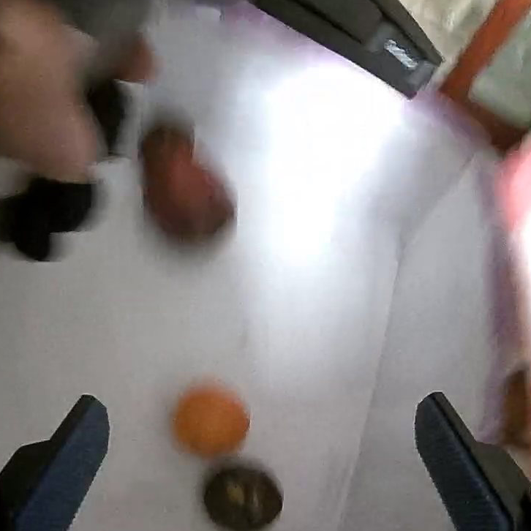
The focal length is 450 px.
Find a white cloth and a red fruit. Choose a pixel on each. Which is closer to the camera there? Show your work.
White cloth: pixel (319, 252), depth ≈ 34.9 cm
Red fruit: pixel (188, 186), depth ≈ 28.5 cm
Compare the depths: 28.5 < 34.9
Closer: red fruit
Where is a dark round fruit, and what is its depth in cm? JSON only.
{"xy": [244, 499], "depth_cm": 23.5}
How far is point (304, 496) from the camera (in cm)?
26.2
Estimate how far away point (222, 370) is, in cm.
28.5
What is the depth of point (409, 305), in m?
0.310
